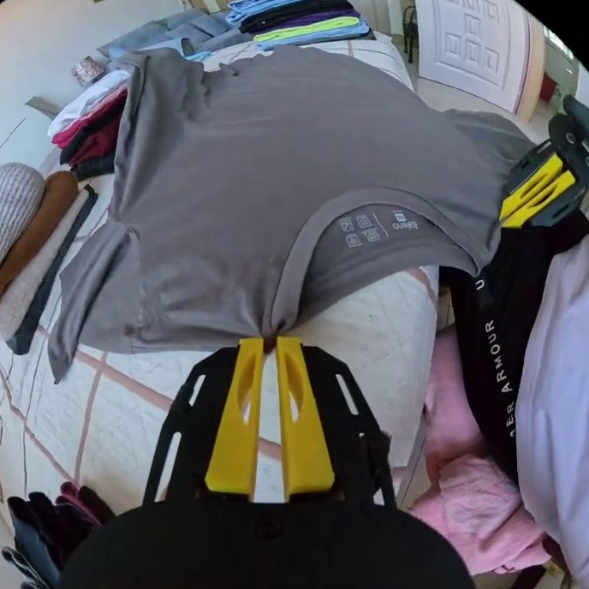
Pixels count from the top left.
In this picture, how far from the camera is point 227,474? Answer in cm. approx. 5.3 cm
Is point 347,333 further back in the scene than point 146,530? yes
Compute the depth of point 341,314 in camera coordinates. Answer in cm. approx. 21.4 cm
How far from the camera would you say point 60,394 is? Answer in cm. approx. 23.2 cm
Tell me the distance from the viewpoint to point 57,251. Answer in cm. approx. 32.7 cm
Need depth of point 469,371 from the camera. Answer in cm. approx. 30.9 cm
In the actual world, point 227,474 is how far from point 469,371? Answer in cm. approx. 39.2 cm
